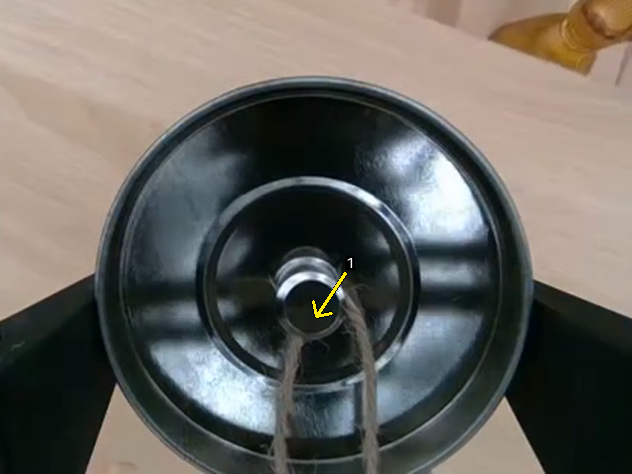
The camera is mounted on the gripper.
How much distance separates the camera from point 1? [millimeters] Approximately 75 millimetres
